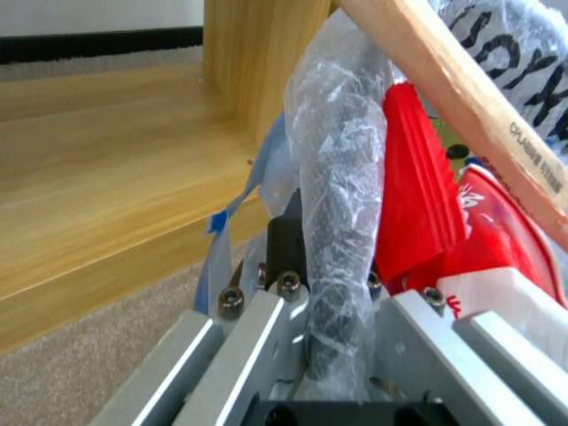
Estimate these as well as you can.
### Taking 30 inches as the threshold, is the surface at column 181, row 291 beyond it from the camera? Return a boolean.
False

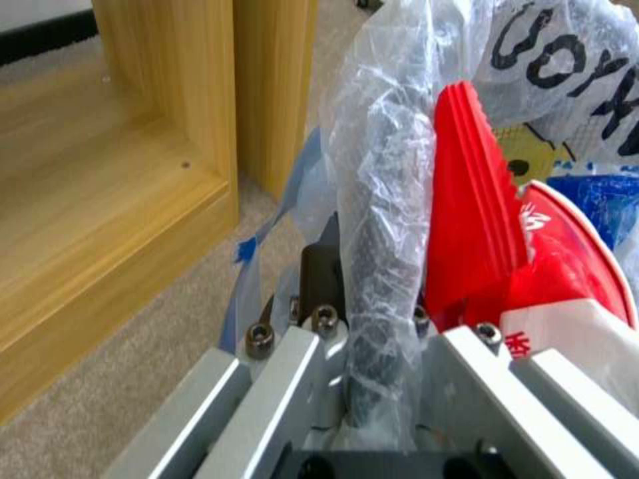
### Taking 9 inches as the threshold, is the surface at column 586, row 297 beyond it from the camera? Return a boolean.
False

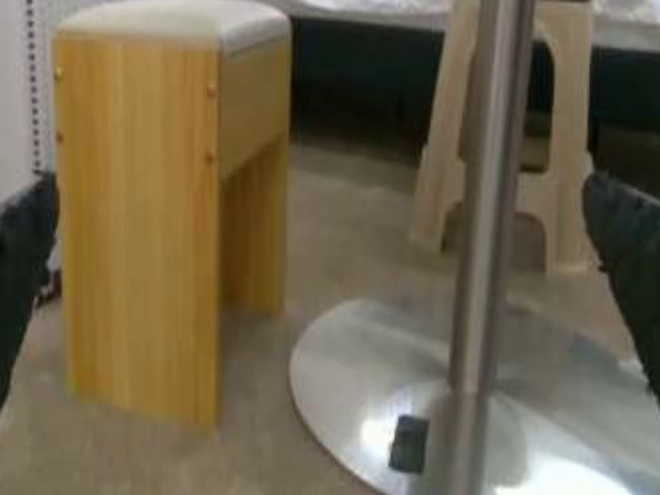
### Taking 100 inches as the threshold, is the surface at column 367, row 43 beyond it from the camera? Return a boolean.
False

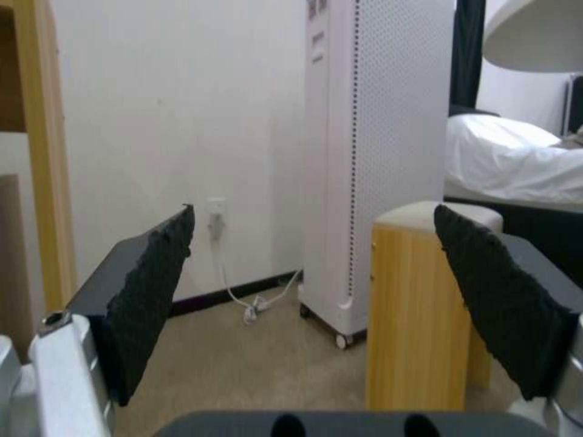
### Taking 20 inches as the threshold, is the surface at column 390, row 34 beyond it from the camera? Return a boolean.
True

